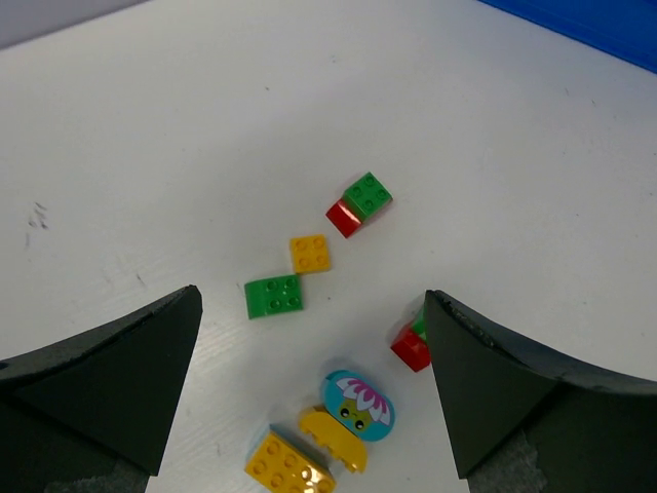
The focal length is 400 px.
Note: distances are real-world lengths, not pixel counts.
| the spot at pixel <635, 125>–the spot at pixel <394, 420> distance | 17.5 in |
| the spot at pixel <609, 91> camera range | 18.9 in |
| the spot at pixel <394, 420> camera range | 13.9 in |
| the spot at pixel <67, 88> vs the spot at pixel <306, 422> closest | the spot at pixel <306, 422> |
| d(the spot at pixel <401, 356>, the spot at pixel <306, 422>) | 3.9 in |
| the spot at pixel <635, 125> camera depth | 18.6 in |
